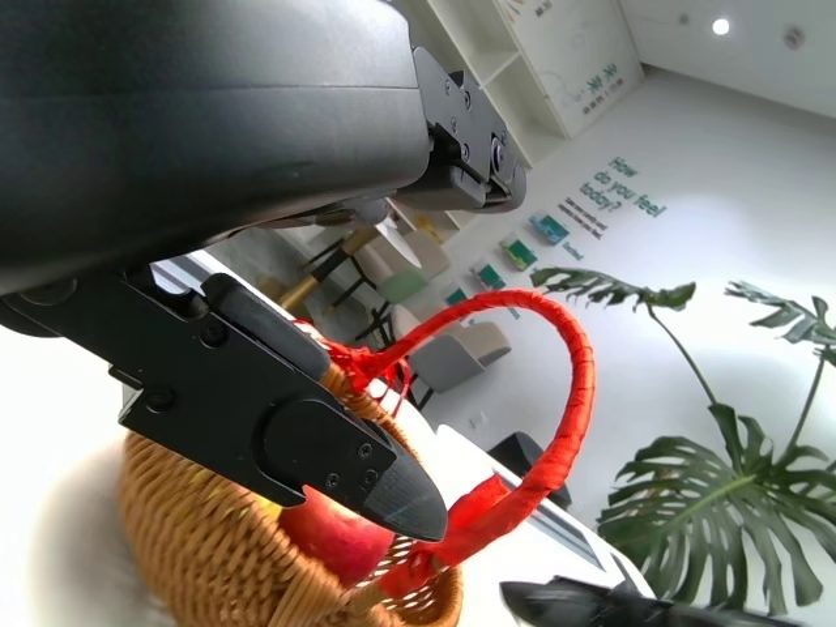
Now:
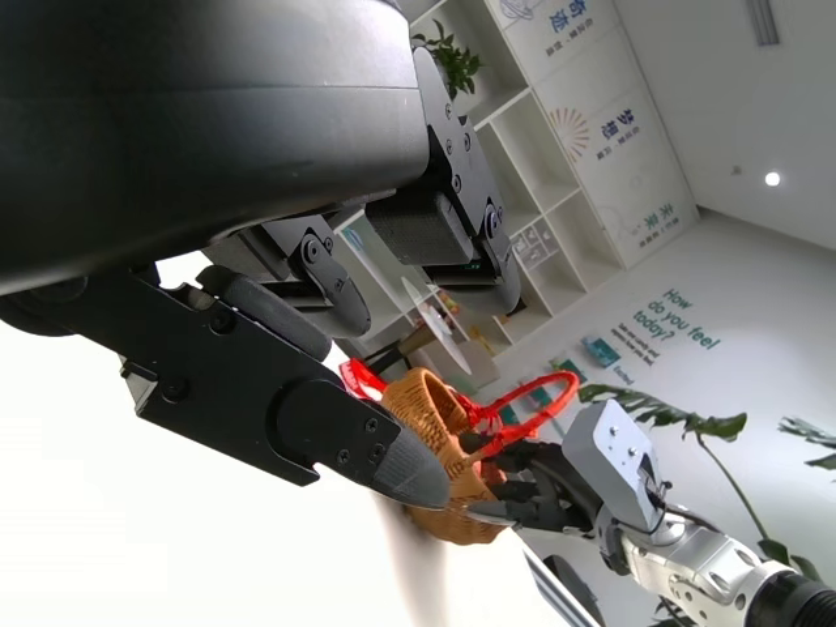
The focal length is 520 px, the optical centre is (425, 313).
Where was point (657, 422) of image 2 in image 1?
[612, 300]
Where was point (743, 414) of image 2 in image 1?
[693, 284]
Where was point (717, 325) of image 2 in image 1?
[663, 192]
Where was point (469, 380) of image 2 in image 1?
[419, 273]
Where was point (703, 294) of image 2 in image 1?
[649, 159]
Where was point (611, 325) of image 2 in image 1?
[558, 201]
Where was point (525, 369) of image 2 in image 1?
[476, 254]
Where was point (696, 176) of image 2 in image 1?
[641, 30]
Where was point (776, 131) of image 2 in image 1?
out of view
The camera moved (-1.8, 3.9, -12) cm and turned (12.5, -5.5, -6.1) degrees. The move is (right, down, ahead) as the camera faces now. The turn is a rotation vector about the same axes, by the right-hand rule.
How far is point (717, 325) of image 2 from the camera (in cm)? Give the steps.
Same point in image 1: (663, 192)
Lens distortion: small
With the camera's turn undone = (663, 192) rotated by (-12.5, 5.5, 6.1) degrees = (726, 333)
Parallax in x = 726 - 717 = 9 px, too small to triangulate
Depth ≈ 322.6 cm
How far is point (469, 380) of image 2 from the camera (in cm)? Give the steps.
Same point in image 1: (419, 273)
Lens distortion: small
With the camera's turn undone = (419, 273) rotated by (-12.5, 5.5, 6.1) degrees = (467, 389)
Parallax in y = 389 - 380 = 9 px, too small to triangulate
Depth ≈ 351.8 cm
